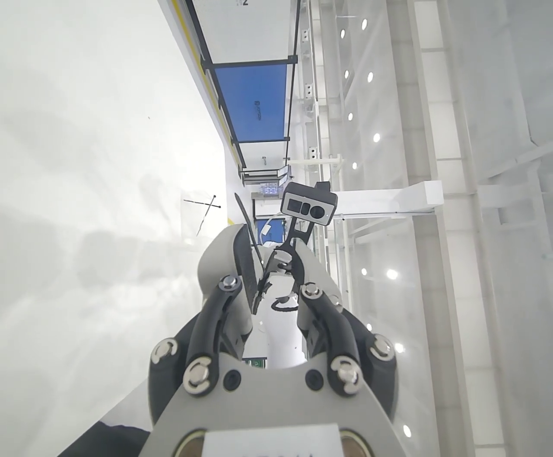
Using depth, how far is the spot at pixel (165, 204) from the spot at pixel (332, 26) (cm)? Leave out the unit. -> 676.7
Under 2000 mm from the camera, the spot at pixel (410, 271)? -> No.
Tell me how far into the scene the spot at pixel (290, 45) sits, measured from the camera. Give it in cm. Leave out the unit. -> 187.0
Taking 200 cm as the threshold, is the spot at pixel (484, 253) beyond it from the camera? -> Yes.
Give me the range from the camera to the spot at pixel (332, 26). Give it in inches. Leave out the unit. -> 178.5
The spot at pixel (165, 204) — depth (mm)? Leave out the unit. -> 321
